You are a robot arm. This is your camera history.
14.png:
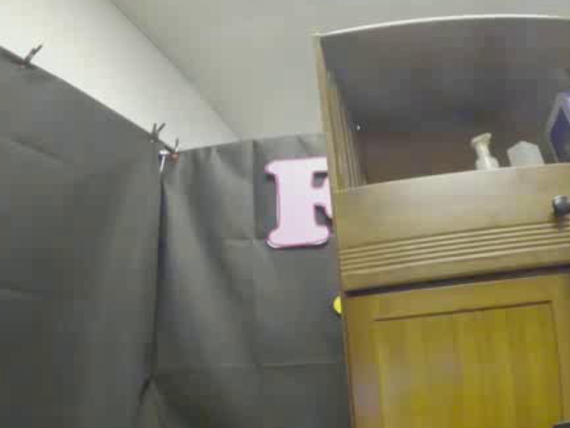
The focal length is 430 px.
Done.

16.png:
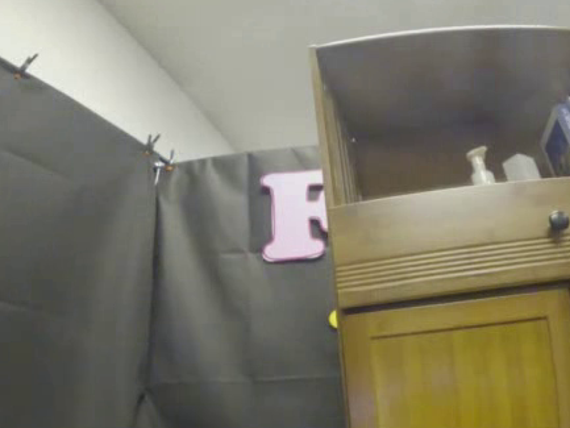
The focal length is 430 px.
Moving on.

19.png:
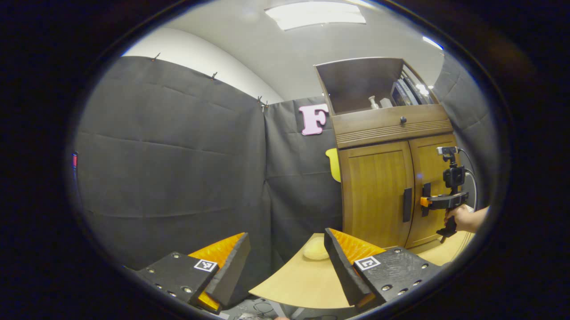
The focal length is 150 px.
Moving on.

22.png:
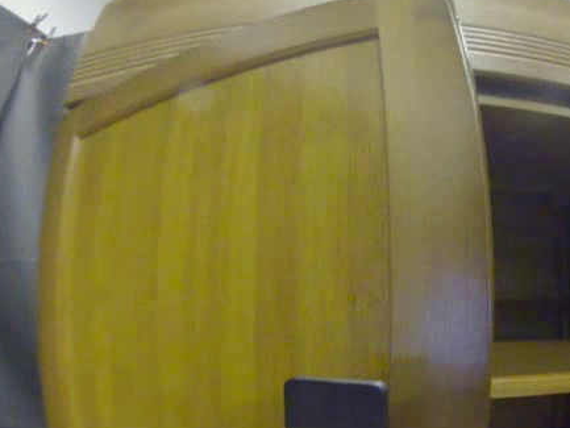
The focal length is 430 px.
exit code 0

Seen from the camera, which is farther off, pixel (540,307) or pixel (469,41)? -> Pixel (540,307)
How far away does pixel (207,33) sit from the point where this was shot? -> 31.2 cm
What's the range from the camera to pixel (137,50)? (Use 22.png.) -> 31.5 cm
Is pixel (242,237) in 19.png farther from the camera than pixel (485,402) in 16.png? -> No
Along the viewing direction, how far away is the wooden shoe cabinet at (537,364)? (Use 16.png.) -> 32.4 cm
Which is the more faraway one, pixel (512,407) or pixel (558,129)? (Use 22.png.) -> Pixel (512,407)
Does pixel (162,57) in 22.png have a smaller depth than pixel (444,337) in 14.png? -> Yes
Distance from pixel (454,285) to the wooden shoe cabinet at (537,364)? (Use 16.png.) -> 12.2 cm
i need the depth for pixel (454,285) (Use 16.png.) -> 37.4 cm
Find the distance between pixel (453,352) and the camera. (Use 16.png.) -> 35.1 cm
